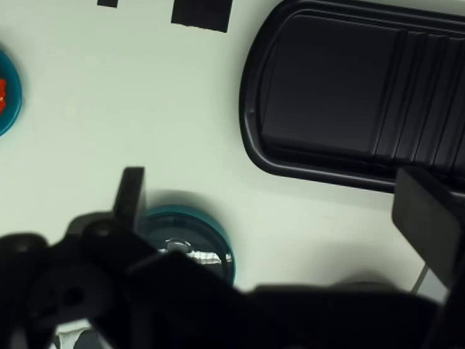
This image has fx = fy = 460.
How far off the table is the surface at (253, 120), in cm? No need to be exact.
roughly 3 cm
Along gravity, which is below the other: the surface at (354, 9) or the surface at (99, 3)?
the surface at (99, 3)
